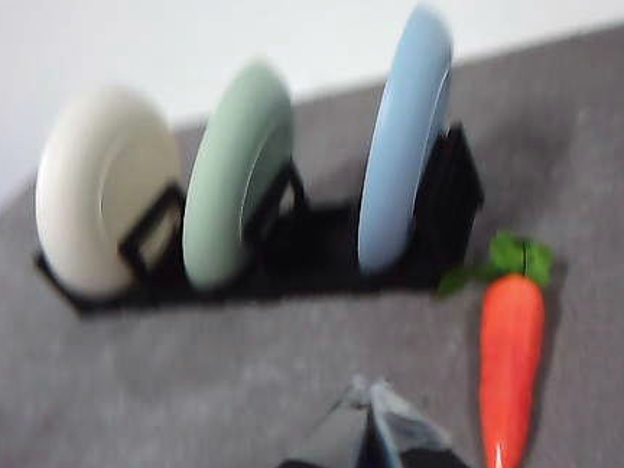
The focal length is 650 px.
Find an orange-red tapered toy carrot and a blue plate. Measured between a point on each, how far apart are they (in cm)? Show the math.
Orange-red tapered toy carrot: pixel (512, 308), depth ≈ 40.8 cm
Blue plate: pixel (412, 109), depth ≈ 38.9 cm
Difference in the image plane ≈ 13.6 cm
Depth difference = 40.8 - 38.9 = 1.9 cm
Straight-line distance = sqrt(difference in the image plane^2 + depth difference^2) = sqrt(13.6^2 + 1.9^2) = 13.7 cm
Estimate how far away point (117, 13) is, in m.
0.882
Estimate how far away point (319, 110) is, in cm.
83.3
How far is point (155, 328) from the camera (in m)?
0.592
